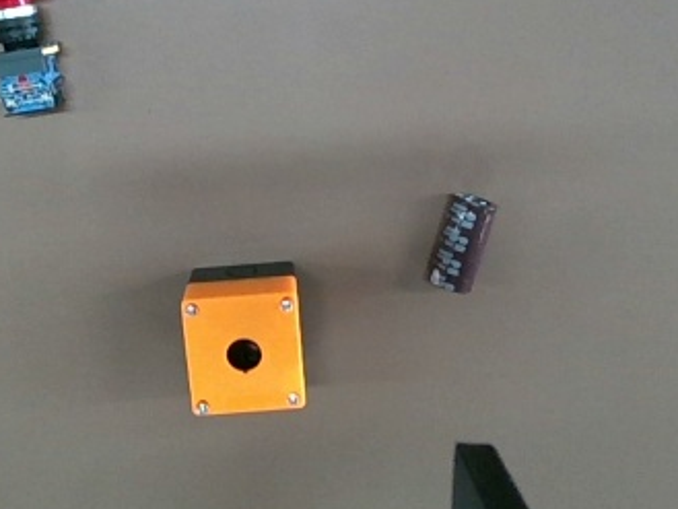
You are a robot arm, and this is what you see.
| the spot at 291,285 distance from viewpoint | 50.8 cm |
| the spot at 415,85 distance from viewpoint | 52.3 cm |
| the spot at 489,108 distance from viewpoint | 53.2 cm |
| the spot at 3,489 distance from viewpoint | 59.1 cm |
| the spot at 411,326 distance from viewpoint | 57.6 cm |
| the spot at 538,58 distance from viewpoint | 52.4 cm |
